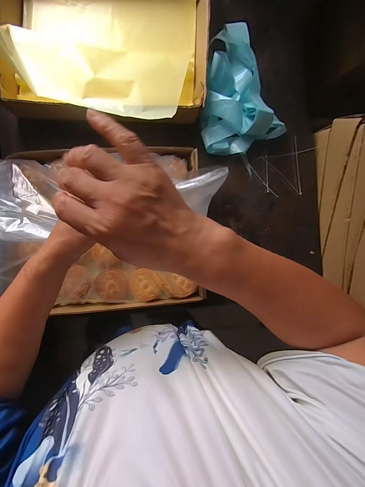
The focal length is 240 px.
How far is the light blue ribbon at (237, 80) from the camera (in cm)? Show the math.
Opposite edges: (225, 24), (269, 139)
Actual span ≈ 29.4 cm
Span in pixels = √((269 − 225)² + (139 − 24)²) = 123 px
Depth = focal length × actual span ÷ span in pixels = 240 × 29.4 ÷ 123 = 57.4 cm
